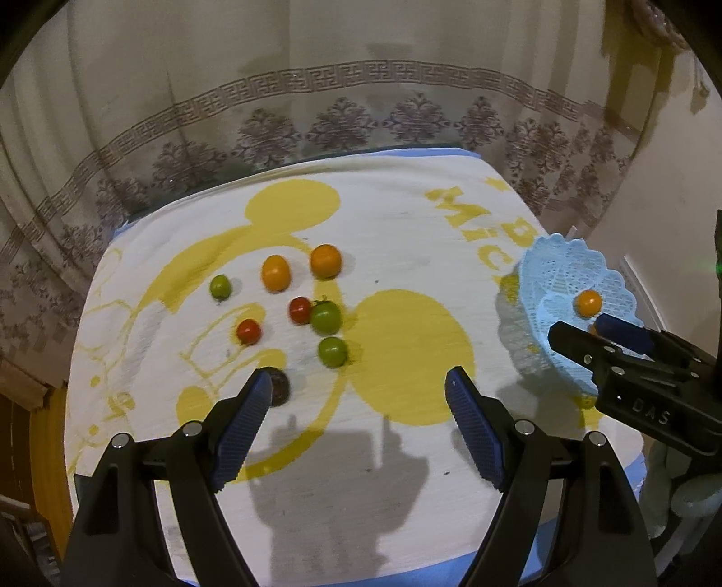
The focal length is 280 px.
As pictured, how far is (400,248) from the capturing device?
35.4 cm

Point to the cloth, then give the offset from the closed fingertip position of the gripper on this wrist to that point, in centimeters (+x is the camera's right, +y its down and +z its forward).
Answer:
(405,235), offset (6.4, -11.8, 23.3)

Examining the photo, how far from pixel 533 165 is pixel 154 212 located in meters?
0.84

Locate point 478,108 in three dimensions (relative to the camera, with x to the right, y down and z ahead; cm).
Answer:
(26.0, -41.0, 45.9)

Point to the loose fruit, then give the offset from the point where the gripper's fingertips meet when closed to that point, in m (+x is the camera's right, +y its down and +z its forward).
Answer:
(317, 311), offset (-0.042, -0.020, 0.153)

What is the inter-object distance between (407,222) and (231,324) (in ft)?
0.88

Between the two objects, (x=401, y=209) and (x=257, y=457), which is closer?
(x=257, y=457)

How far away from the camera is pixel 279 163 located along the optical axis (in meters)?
0.51

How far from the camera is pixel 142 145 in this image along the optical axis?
0.34m

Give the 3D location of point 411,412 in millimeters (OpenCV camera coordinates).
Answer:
(52, 114, 254)

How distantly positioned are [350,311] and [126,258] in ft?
1.34

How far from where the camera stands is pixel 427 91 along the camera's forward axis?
41.7 centimetres

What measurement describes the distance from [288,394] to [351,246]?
0.20 meters

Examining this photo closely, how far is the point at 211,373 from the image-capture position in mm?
274

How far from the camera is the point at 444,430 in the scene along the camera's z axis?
24.2 centimetres

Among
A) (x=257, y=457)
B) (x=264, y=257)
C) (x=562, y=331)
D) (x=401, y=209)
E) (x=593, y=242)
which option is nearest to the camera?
(x=562, y=331)

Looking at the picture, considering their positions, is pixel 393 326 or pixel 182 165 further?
pixel 182 165

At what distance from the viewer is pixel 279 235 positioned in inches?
14.60

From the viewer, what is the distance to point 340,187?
1.400ft
